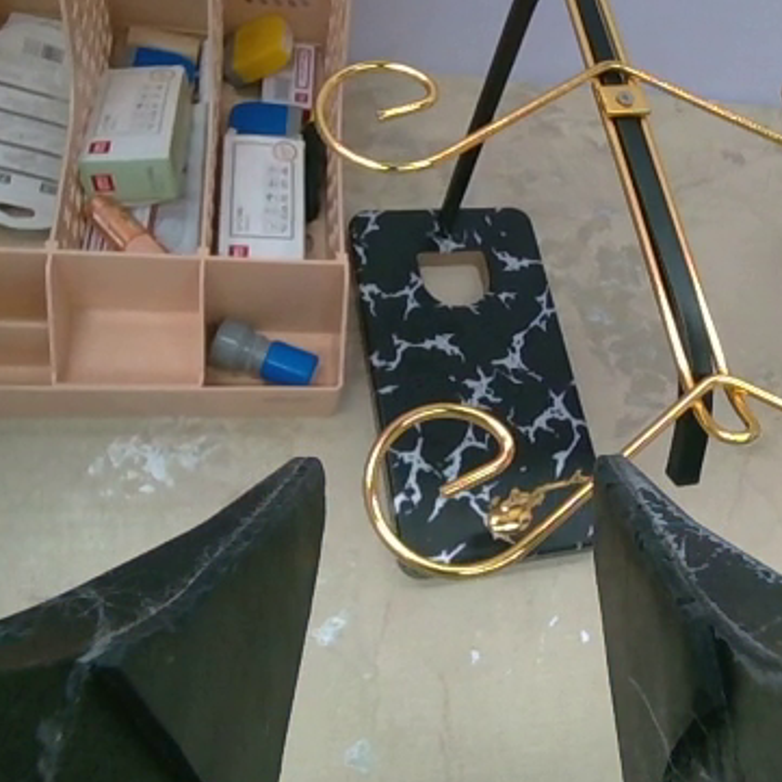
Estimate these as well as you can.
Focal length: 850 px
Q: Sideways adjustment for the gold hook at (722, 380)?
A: Roughly 84mm right.
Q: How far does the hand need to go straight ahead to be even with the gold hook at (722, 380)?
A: Something like 102mm.
